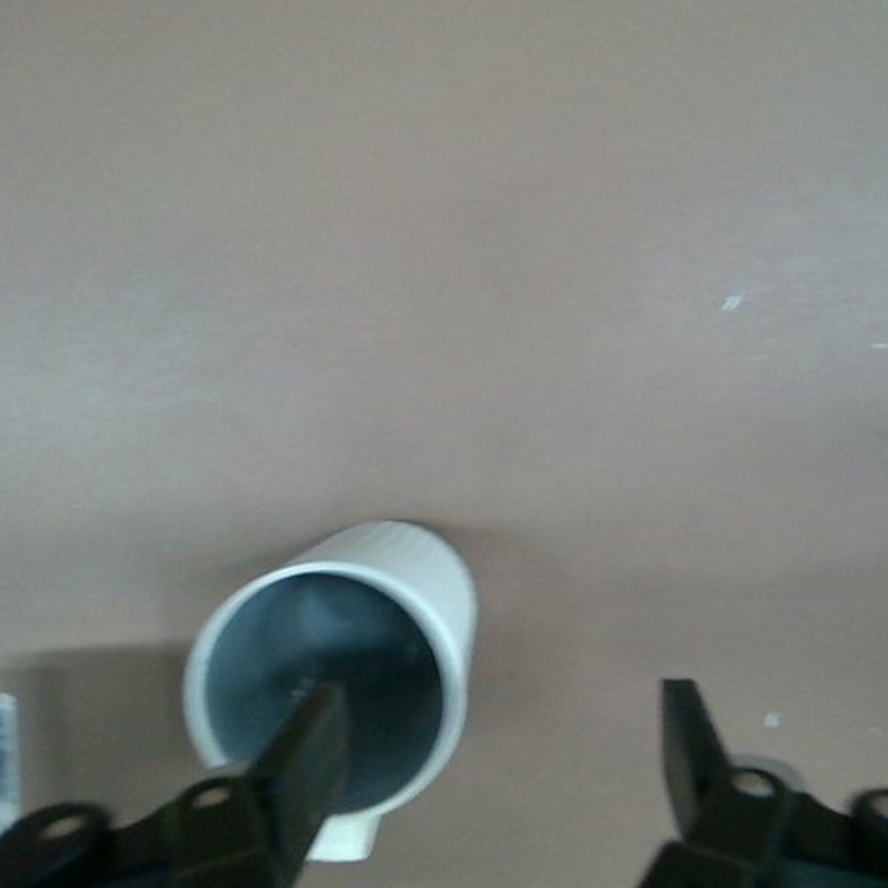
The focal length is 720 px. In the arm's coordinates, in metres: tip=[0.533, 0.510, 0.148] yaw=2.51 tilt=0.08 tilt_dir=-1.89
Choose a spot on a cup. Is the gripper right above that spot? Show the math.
Cup: pixel (370, 611)
Going straight down, the gripper lands at: (530, 571)
Offset right in the picture ≈ -0.066 m
Offset up in the picture ≈ -0.012 m
Picture right, in the arm's axes = (cos(yaw), sin(yaw)) = (cos(2.51), sin(2.51)) = (-0.807, 0.590)
Picture up, in the arm's axes = (-sin(yaw), cos(yaw)) = (-0.590, -0.807)
Move = offset right * picture right + offset up * picture up = -0.066 * (-0.807, 0.590) + (-0.012) * (-0.590, -0.807) = (0.060, -0.029) m
New position = tip + move = (0.533, 0.510) + (0.060, -0.029) = (0.593, 0.481) m
Length of the move = sqrt(0.060^2 + (-0.029)^2) = 0.067 m
Lined up (within 0.02 m)? 0.067 >= 0.02, so no
